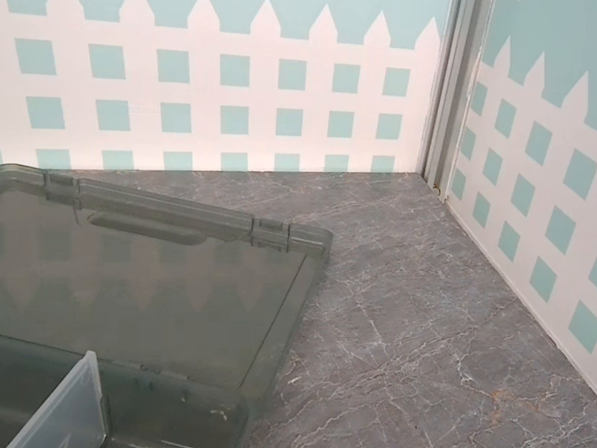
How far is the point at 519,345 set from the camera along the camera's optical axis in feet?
1.072

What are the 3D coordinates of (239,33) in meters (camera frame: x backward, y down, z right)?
(-0.499, -0.178, -0.055)

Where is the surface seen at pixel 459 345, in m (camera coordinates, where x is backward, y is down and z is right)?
(-0.324, 0.079, 0.114)

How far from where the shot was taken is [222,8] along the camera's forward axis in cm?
48.8

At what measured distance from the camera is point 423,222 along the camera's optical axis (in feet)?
1.523

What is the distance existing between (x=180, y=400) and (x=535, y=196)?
35.0 centimetres

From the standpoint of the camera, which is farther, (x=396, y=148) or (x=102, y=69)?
(x=396, y=148)

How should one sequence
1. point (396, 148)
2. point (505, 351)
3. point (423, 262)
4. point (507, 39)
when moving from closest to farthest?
1. point (505, 351)
2. point (423, 262)
3. point (507, 39)
4. point (396, 148)

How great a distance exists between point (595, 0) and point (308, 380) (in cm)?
33.6

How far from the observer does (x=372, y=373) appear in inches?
11.76

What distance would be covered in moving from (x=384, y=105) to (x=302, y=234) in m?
0.222

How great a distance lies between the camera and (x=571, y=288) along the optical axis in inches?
14.94

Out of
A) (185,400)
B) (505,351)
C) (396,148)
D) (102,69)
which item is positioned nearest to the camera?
(185,400)

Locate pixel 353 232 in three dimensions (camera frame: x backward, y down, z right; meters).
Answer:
(-0.438, 0.007, 0.053)

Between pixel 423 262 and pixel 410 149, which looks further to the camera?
pixel 410 149

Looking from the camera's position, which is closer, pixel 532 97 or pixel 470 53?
pixel 532 97

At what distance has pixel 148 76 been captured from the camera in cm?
50.6

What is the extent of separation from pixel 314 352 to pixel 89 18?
0.364 metres

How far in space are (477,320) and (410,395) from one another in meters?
0.095

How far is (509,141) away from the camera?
1.510 ft

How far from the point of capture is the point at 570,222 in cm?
38.0

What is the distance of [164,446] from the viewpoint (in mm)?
245
